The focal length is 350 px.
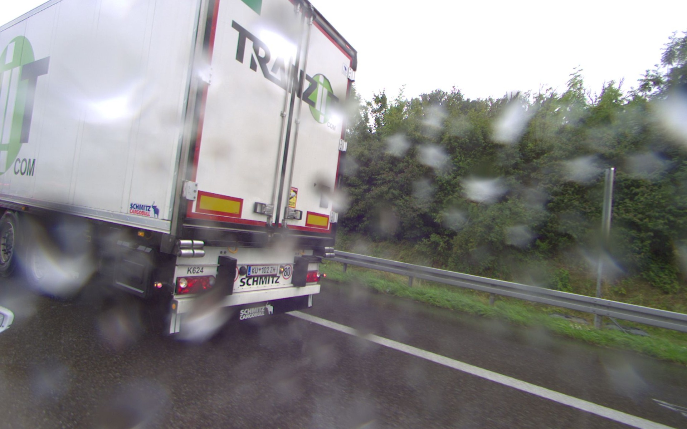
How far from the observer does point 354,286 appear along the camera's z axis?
941 cm

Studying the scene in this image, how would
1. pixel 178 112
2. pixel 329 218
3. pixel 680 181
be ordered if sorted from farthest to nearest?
pixel 680 181
pixel 329 218
pixel 178 112

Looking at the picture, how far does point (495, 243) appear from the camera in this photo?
11137mm

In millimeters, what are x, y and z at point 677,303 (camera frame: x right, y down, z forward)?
(8576, 1979, 9113)

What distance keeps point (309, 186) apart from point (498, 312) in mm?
5368

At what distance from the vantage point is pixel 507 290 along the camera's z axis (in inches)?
310

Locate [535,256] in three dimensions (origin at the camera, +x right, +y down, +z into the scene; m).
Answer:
(6.16, 1.00, 11.44)

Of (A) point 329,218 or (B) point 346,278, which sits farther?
(B) point 346,278

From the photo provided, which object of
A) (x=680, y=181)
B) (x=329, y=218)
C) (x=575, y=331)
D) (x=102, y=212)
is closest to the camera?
(x=102, y=212)

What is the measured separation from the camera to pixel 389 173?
1387 cm

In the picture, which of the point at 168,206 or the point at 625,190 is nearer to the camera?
the point at 168,206

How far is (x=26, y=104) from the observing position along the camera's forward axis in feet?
16.7

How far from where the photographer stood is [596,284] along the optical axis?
403 inches

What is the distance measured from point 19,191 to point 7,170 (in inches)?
31.9

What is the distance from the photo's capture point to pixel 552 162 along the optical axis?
11.2 meters

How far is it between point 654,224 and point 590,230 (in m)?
1.47

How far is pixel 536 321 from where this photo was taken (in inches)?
288

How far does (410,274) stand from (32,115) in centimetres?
780

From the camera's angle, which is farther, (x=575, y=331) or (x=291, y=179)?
(x=575, y=331)

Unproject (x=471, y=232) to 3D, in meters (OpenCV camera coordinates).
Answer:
(3.91, 0.25, 10.97)

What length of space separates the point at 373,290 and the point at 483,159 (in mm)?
6336

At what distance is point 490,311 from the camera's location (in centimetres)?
768

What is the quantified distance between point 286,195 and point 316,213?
0.80 m
